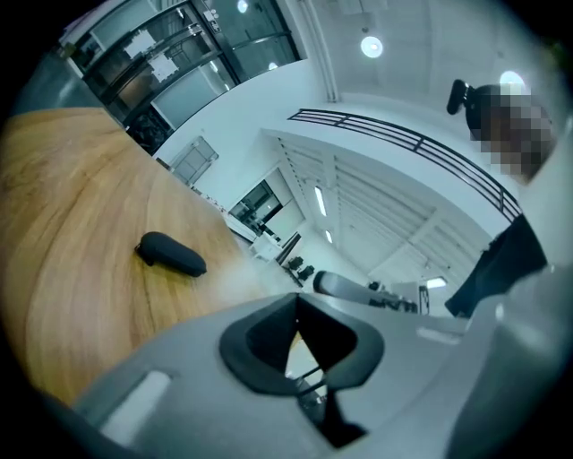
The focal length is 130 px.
the case at column 169, row 254 or the spot at pixel column 296, row 140 in front: the case at column 169, row 254
the spot at pixel column 270, row 279 depth: 3.83 metres
front-most of the spot at pixel column 277, row 145, the spot at pixel column 359, row 194: the spot at pixel column 359, row 194
estimated depth of the spot at pixel column 398, row 142: 1.49 metres
range the spot at pixel column 252, row 235 to the spot at pixel column 398, row 142: 4.53 metres
the spot at pixel column 277, row 205 camera range: 5.02 metres
the spot at pixel column 252, row 235 depth (from camera): 4.56 metres
